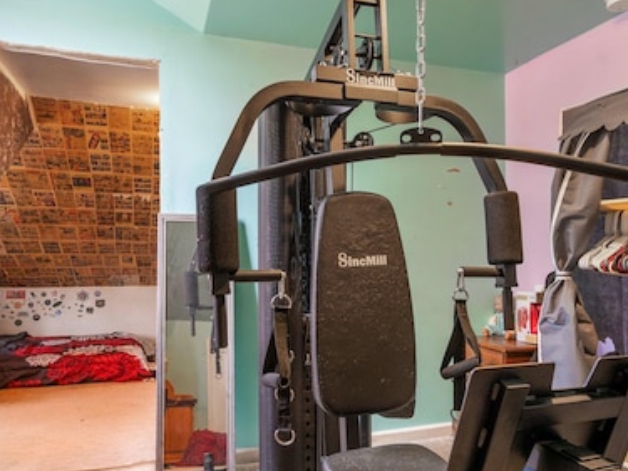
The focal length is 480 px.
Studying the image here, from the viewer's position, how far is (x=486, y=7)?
252 cm

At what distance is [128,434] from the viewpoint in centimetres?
321

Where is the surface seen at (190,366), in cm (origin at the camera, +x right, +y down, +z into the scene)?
(-70, 75, 266)

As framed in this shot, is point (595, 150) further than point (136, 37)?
No

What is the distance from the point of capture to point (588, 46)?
9.07 ft

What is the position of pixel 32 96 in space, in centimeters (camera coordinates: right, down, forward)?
(-225, -110, 391)

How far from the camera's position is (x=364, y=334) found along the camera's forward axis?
1221mm

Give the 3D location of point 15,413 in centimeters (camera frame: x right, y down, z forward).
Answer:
(-234, 140, 368)

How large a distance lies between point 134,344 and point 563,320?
4.50 meters

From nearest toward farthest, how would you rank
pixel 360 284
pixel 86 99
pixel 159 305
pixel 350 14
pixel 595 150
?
pixel 360 284, pixel 350 14, pixel 595 150, pixel 159 305, pixel 86 99

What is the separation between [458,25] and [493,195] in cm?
169

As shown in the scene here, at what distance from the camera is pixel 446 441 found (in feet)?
9.80

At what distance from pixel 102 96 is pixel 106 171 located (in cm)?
101

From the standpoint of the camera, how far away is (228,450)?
2.59m

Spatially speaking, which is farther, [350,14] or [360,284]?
[350,14]

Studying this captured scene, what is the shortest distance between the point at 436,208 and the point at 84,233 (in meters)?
3.93

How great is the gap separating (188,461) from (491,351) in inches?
71.3

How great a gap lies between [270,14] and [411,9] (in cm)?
73

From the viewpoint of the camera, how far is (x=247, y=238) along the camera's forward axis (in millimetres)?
2822

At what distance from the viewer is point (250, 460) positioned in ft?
9.03

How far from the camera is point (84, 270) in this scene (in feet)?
18.5

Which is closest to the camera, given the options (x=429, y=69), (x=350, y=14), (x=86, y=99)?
(x=350, y=14)

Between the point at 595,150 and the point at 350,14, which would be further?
the point at 595,150
